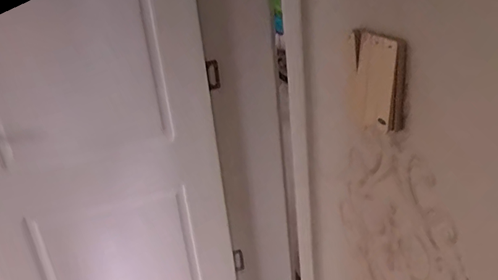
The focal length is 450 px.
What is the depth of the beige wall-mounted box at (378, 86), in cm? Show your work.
Endpoints: (385, 35), (385, 131)
True size ≈ 9.5 cm
Size in pixels = 131 - 35 = 96 px
Depth = focal length · true size / size in pixels = 450 · 9.5 / 96 = 44.5 cm
